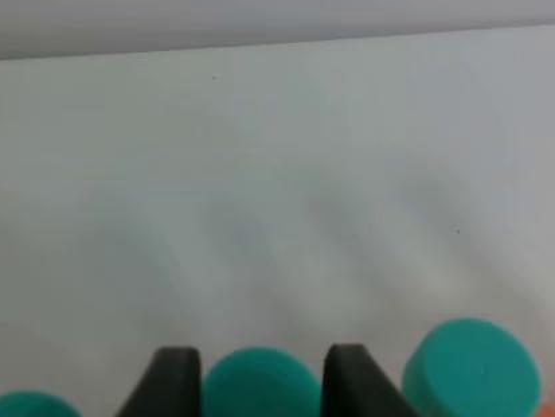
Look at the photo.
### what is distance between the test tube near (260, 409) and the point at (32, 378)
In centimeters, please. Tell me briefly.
Around 14.1 cm.

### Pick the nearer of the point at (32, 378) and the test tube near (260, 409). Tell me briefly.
The test tube near (260, 409) is closer.

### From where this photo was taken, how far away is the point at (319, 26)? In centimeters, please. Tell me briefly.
It's 35.7 cm away.

